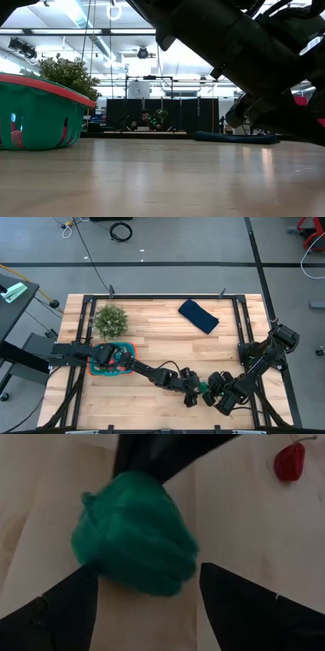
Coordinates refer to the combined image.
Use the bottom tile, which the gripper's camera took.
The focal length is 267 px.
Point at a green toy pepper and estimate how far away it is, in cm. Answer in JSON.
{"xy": [136, 532], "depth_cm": 10.1}
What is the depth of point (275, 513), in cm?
18.5
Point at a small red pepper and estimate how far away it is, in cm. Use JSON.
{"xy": [289, 460], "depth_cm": 19.2}
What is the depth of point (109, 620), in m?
0.12
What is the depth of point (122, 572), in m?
0.11
